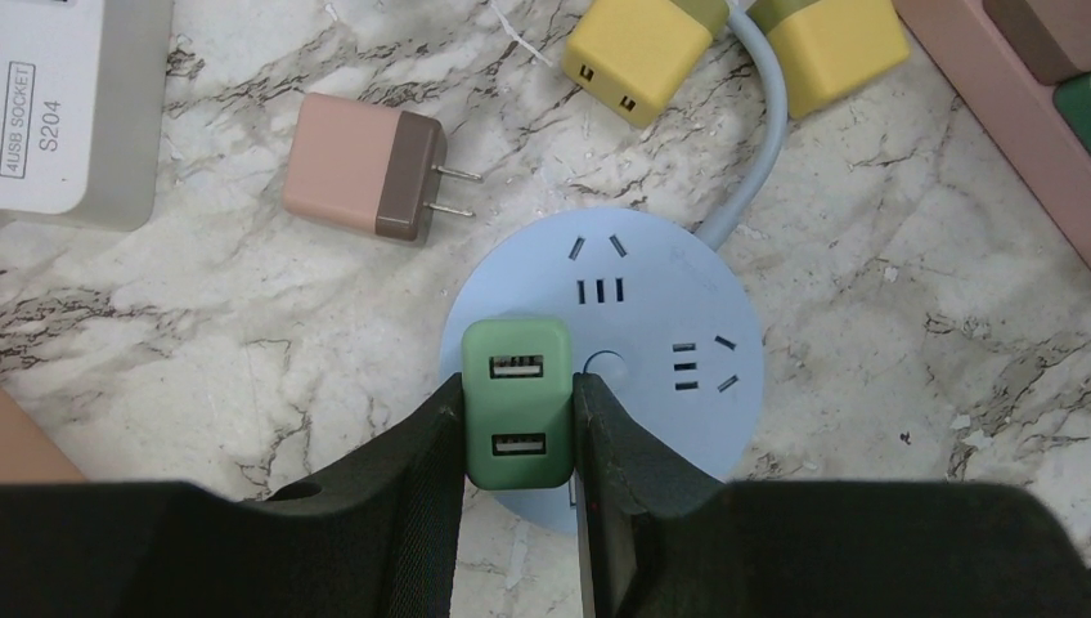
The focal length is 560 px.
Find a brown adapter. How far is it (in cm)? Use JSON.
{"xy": [369, 148], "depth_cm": 17.5}
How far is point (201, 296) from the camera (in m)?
0.196
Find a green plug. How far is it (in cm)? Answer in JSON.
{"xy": [516, 350], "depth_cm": 12.9}
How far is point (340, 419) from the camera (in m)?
0.201
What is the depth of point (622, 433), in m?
0.100
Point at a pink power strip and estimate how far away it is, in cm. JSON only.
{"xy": [1009, 102], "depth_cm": 20.6}
